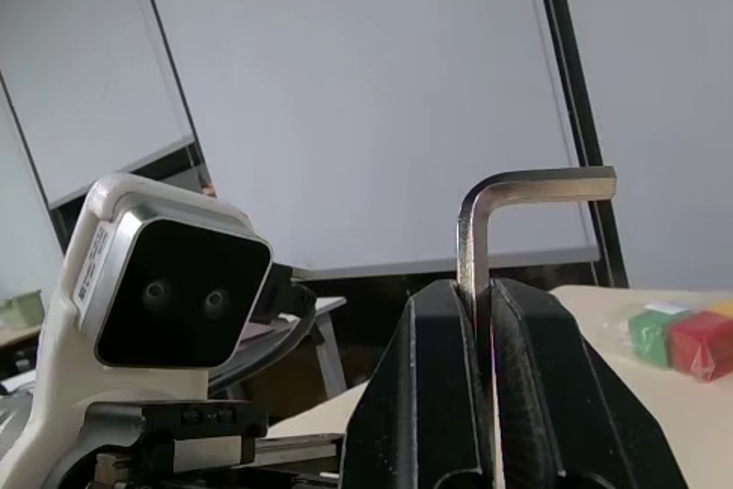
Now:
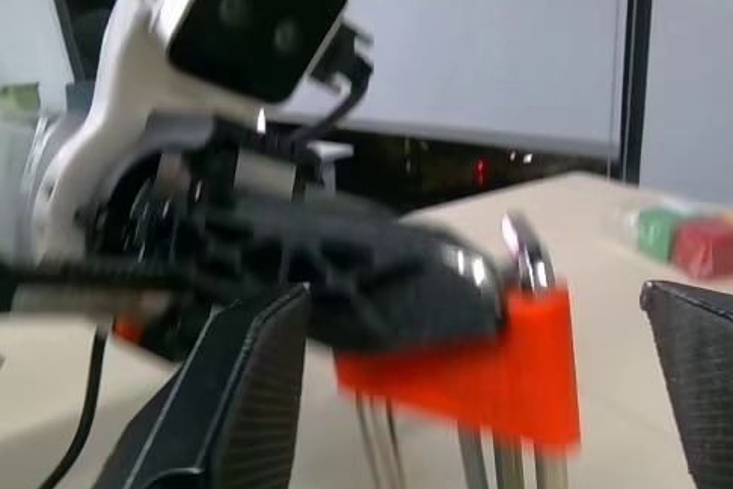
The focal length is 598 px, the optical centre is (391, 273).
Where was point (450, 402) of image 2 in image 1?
out of view
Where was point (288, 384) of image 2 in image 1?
on the gripper
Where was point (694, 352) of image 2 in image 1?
on the gripper
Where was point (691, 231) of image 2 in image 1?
[682, 332]
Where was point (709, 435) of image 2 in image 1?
on the gripper
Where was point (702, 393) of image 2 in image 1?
on the gripper
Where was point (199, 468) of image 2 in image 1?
on the gripper
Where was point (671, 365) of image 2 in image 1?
on the gripper
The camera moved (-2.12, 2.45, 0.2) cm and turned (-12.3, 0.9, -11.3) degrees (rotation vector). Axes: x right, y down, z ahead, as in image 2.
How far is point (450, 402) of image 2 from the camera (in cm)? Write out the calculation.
Match in image 1: out of view, so can't triangulate
Estimated depth: about 11.5 cm
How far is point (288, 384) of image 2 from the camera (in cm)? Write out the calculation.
Match in image 1: it moves with the camera, so can't triangulate
Estimated depth: about 8.3 cm
